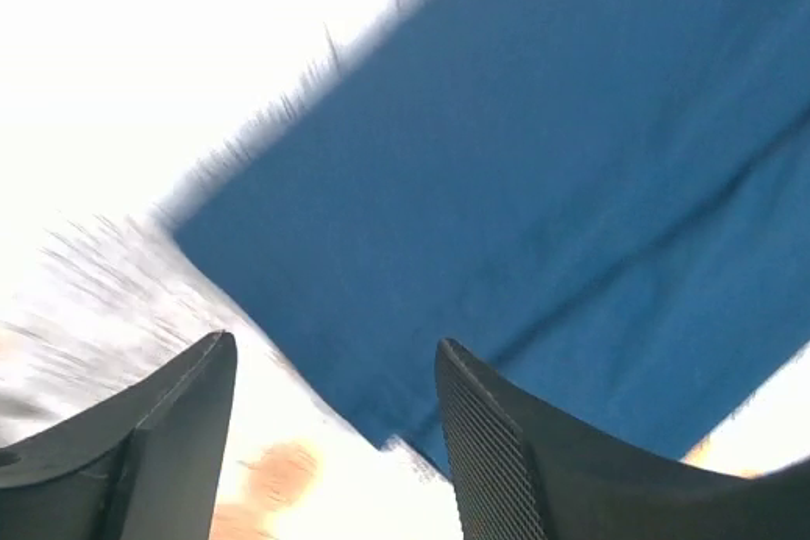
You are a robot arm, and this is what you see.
(1) Tell me which way, left or right, the TCP should go for the navy cloth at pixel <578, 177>.
Solution: Right.
(2) Looking at this photo, what's the depth of the navy cloth?
Solution: About 22.0 centimeters.
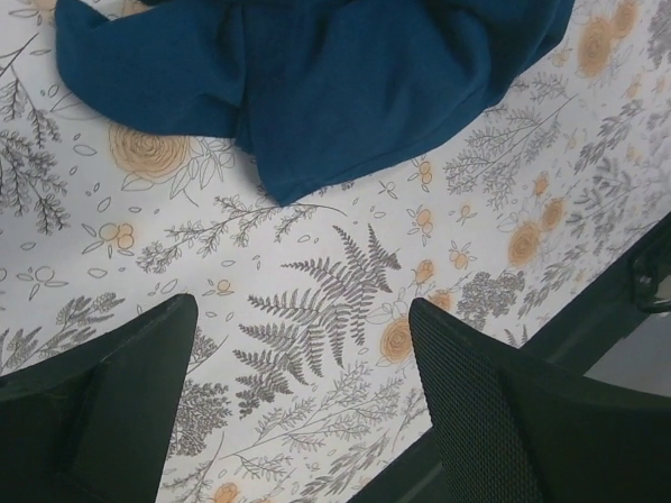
(3) Tell me which way, left or right, the TCP should go for the navy cloth at pixel <338, 79>.
Solution: Right.
(4) Looking at this photo, what's the depth of the navy cloth at pixel <338, 79>?
Solution: About 20.1 centimeters.
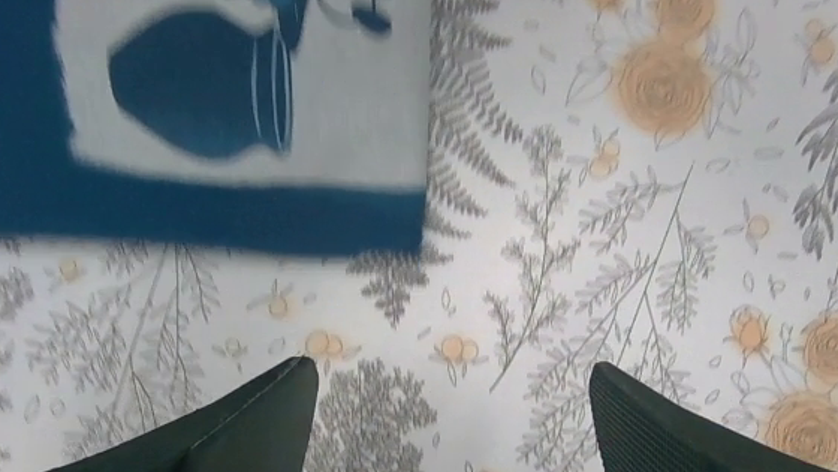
(5) Tell me which way, left or right, the TCP should go for the blue cloth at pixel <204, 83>.
Solution: Left.
(6) Looking at this photo, what's the depth of the blue cloth?
Solution: About 26.4 centimeters.
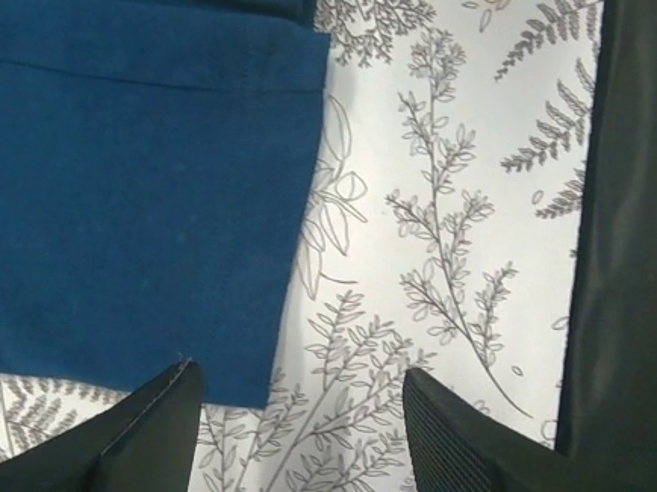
(7) Tell me which way, left or right, the TCP should go for the navy cloth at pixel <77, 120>.
Solution: Left.
(8) Looking at this photo, what's the depth of the navy cloth?
Solution: About 17.4 centimeters.
